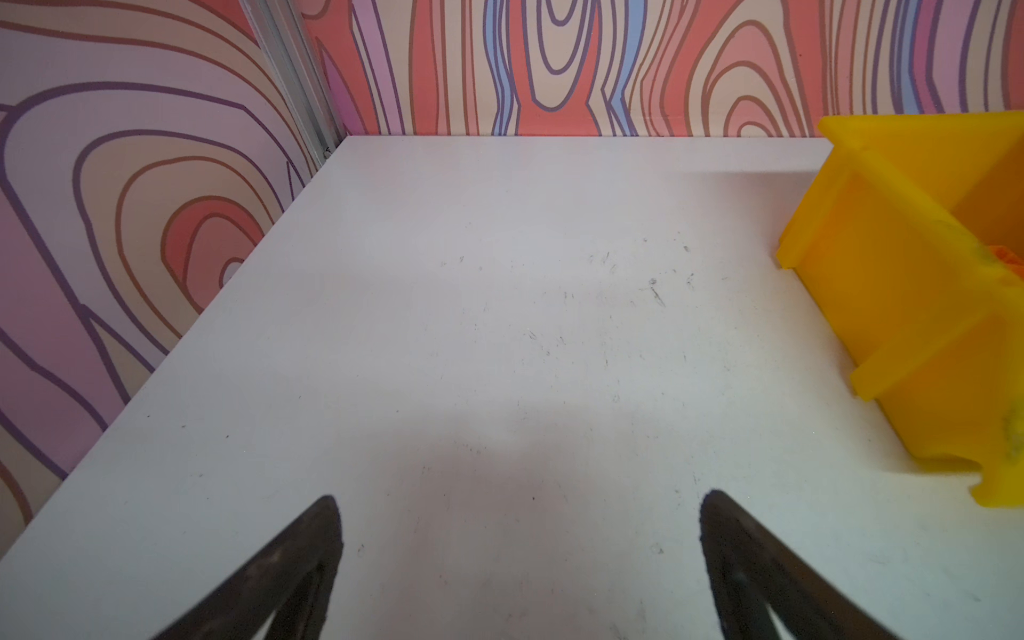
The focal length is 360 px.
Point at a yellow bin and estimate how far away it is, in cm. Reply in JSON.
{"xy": [915, 194], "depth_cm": 15.4}
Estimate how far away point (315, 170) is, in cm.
42.3
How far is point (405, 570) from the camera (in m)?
0.150
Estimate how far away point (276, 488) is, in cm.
17.4
